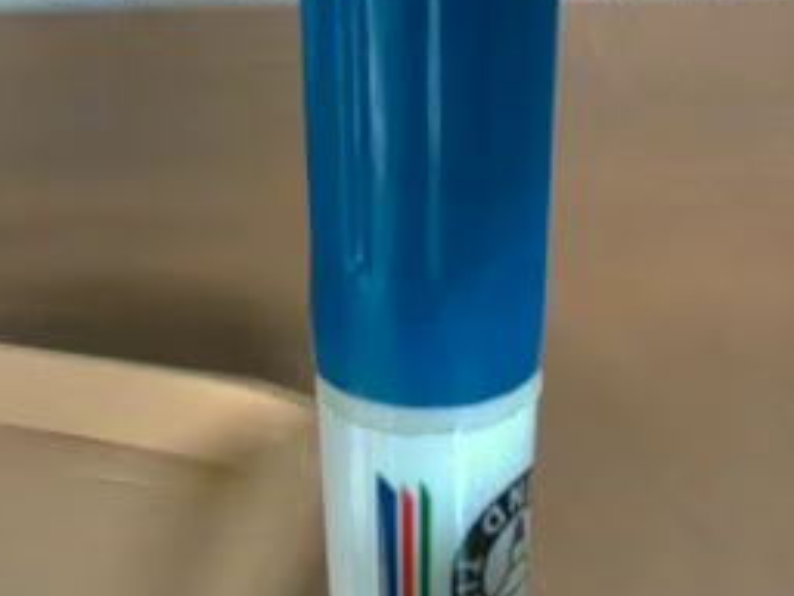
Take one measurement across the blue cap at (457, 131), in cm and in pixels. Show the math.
Actual size ≈ 1.5 cm
Edges: (308, 131), (550, 131)
Apparent size = 550 - 308 = 242 px
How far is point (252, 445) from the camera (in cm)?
37.4
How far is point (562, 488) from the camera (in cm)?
37.6
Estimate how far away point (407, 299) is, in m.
0.063
